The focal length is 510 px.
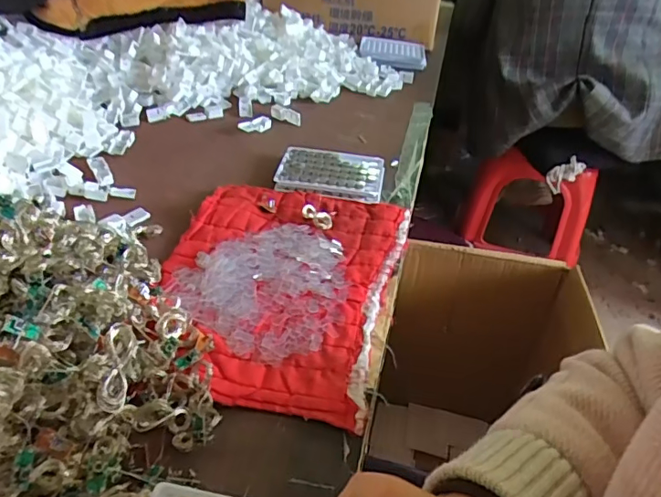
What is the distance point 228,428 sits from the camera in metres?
0.374

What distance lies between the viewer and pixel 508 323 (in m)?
1.004

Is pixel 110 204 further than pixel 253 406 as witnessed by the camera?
Yes

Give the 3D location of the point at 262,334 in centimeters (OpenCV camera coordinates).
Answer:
(-5.9, 7.5, 44.2)

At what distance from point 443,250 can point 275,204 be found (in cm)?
44.7

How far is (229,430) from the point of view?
14.68 inches

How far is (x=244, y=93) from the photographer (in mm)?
867

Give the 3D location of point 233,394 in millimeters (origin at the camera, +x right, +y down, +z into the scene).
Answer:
(-74, 111, 390)

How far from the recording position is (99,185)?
1.968 ft

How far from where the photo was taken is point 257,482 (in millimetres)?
344

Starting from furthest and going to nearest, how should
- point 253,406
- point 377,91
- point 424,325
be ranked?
point 424,325 > point 377,91 > point 253,406

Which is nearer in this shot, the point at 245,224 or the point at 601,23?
the point at 245,224

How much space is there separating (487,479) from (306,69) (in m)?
0.807

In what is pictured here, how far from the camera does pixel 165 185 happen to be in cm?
64.4

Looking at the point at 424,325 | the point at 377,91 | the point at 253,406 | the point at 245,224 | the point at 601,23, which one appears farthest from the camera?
the point at 601,23

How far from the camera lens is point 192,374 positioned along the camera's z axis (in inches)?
14.94

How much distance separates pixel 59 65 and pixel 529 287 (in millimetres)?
845

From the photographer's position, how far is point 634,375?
32.2cm

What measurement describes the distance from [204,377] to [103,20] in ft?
2.175

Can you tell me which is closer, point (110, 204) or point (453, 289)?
point (110, 204)

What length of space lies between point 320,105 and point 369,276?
18.03 inches

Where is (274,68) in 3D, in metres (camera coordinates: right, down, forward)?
(-0.098, -0.313, 0.888)

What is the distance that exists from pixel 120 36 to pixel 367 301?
2.150 ft
